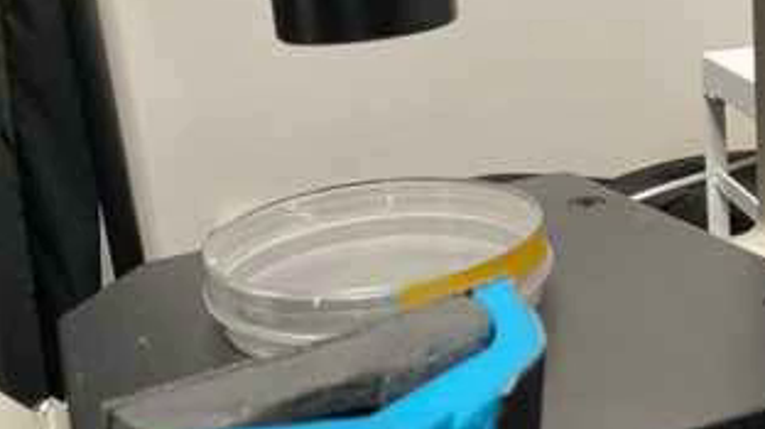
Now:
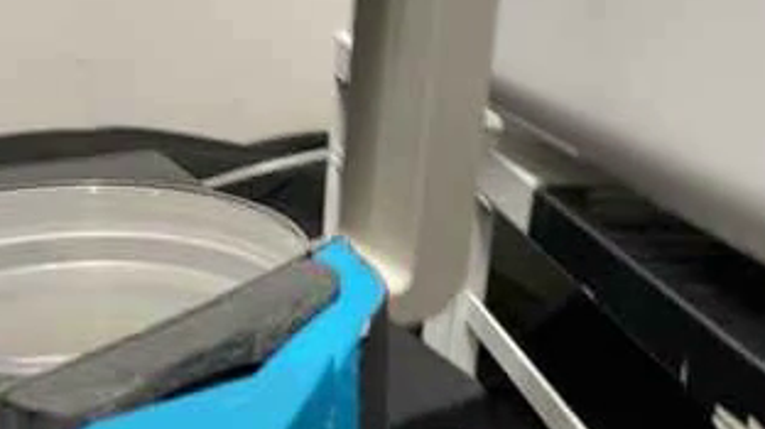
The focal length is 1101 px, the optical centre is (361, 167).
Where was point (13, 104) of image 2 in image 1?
[398, 163]
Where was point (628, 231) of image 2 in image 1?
out of view
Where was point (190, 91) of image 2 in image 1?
[559, 132]
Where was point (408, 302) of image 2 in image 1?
out of view
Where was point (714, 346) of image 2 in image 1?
out of view
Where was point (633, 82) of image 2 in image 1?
out of view
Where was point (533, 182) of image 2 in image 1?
out of view
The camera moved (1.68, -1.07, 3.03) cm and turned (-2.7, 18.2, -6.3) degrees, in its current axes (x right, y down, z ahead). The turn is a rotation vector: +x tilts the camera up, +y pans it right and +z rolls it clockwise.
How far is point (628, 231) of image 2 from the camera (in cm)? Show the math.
In image 1: out of view, so can't triangulate
Depth ≈ 41.0 cm
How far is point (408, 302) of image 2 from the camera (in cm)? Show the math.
In image 1: out of view, so can't triangulate
Depth ≈ 31.5 cm
